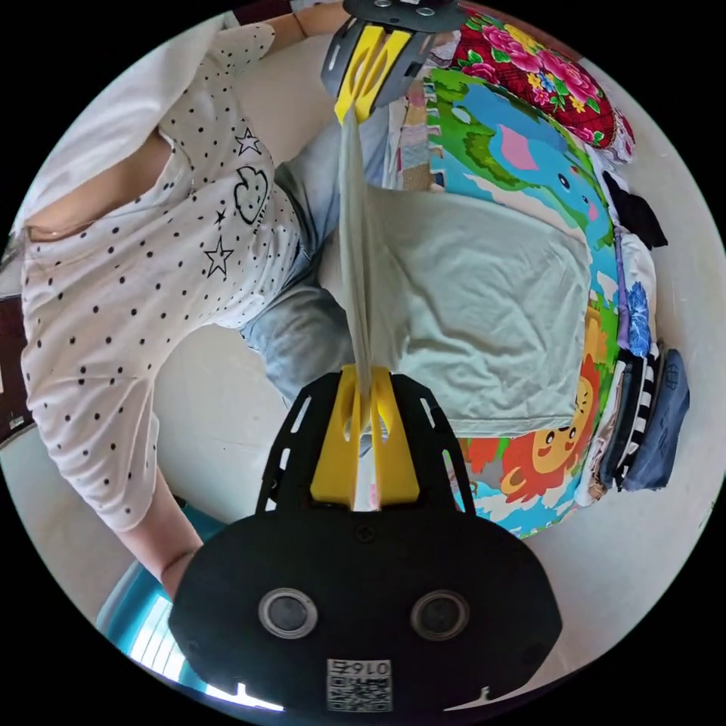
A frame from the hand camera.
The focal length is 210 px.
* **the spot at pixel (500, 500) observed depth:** 16.3 inches
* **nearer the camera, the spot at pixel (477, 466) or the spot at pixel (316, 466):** the spot at pixel (316, 466)
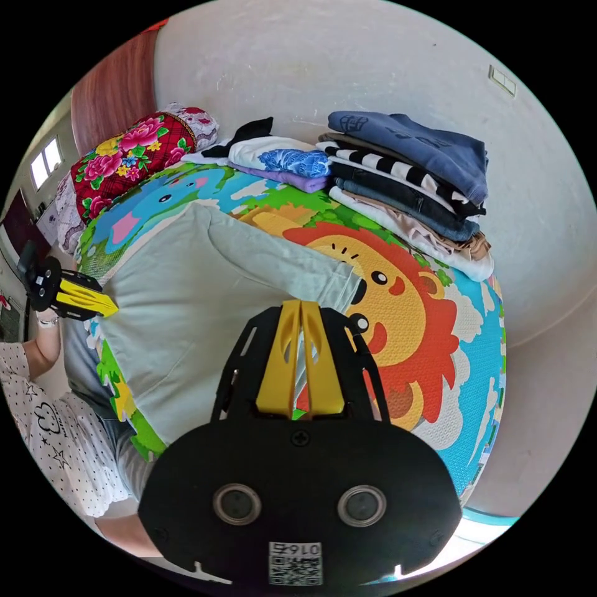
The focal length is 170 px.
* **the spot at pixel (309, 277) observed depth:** 11.1 inches
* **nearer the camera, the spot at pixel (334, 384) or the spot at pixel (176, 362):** the spot at pixel (334, 384)
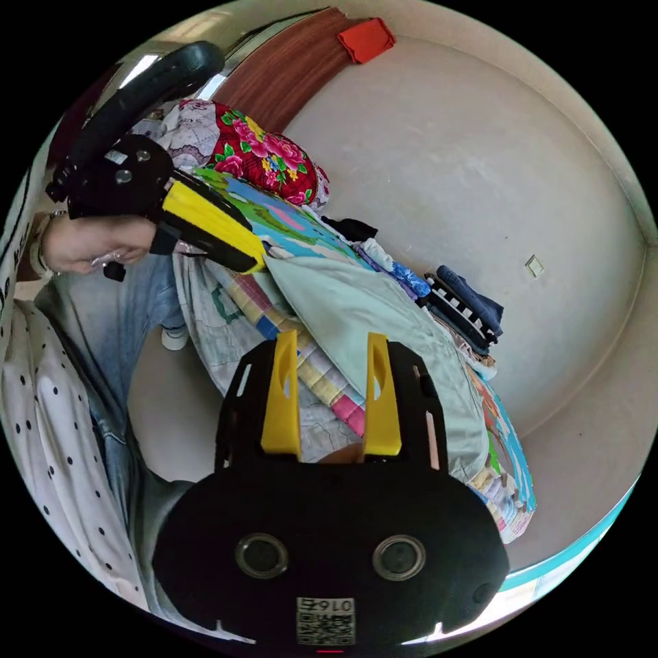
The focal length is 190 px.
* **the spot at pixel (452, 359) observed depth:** 22.2 inches
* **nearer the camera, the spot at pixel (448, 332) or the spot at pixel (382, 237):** the spot at pixel (448, 332)
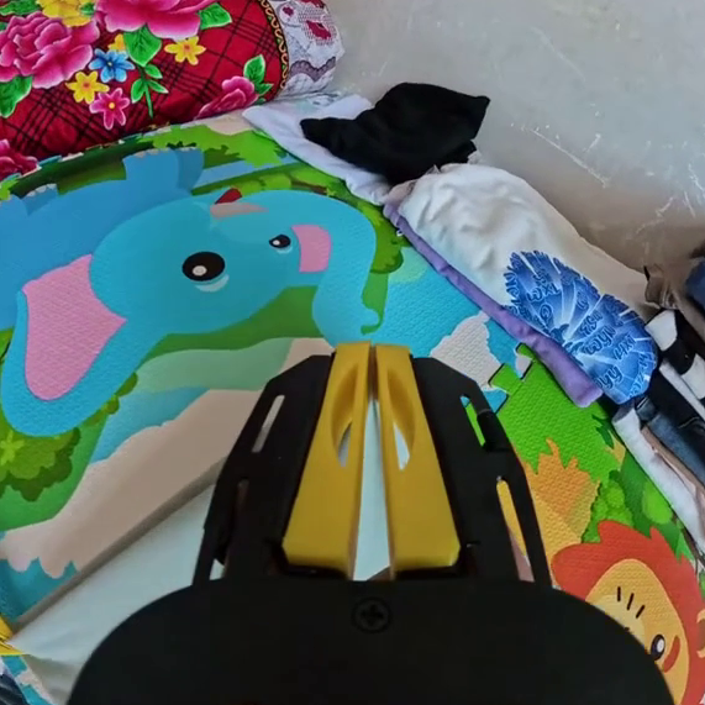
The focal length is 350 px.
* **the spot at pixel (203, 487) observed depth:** 10.1 inches
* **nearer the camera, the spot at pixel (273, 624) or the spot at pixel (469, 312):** the spot at pixel (273, 624)
